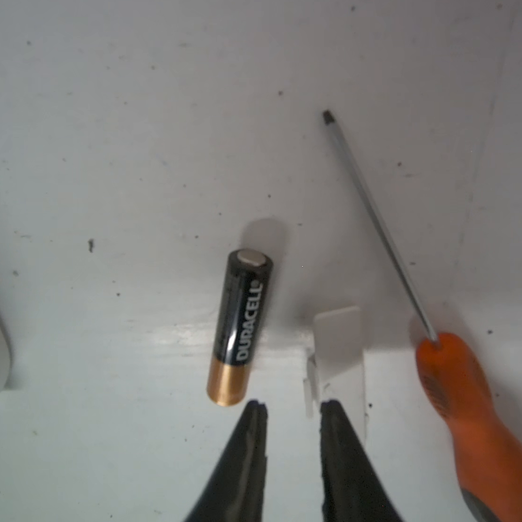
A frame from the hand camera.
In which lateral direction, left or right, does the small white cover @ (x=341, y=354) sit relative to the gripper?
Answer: Right
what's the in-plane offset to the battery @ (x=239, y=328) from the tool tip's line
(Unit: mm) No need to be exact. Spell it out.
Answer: Left fifteen millimetres, up twenty-one millimetres
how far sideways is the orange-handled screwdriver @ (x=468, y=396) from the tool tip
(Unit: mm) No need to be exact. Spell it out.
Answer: Right fifty-four millimetres
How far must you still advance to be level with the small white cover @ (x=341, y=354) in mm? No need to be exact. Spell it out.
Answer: Twenty-three millimetres
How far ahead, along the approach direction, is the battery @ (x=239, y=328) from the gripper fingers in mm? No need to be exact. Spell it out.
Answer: Thirteen millimetres
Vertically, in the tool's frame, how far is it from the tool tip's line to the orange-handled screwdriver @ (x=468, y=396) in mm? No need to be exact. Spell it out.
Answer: Up five millimetres
